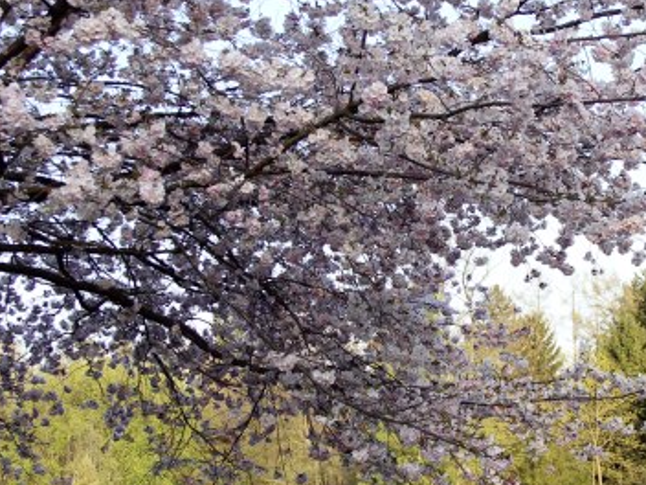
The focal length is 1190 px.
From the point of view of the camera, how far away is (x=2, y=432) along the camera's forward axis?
990cm

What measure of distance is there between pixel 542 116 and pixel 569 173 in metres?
0.45

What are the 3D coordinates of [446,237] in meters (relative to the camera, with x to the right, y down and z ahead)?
(0.72, -0.03, 6.91)

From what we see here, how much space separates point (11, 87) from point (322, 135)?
1.26 metres

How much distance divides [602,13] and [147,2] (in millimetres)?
2314

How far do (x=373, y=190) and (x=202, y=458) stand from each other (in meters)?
3.12

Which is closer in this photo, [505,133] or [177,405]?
[505,133]

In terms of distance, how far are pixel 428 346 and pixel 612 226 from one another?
2064 millimetres

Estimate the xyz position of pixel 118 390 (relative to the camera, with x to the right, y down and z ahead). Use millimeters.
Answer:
(-1506, 1100, 9061)

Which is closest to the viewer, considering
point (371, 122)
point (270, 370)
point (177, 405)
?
point (371, 122)

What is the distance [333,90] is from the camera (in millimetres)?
5566

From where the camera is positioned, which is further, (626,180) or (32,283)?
(32,283)

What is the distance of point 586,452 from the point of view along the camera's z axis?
8397 millimetres

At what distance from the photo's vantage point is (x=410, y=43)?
4.84 m

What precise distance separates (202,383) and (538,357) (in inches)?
1213

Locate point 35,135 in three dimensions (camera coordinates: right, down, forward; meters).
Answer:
(-1.18, -0.45, 5.14)

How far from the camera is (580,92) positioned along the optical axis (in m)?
5.16

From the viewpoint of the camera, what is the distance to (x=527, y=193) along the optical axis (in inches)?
229

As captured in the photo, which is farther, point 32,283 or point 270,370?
point 32,283

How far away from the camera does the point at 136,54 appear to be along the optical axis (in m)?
6.15

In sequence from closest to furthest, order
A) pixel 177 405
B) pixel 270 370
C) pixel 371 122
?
pixel 371 122, pixel 270 370, pixel 177 405

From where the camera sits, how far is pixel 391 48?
5.00 metres

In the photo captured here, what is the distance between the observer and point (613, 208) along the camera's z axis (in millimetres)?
5689
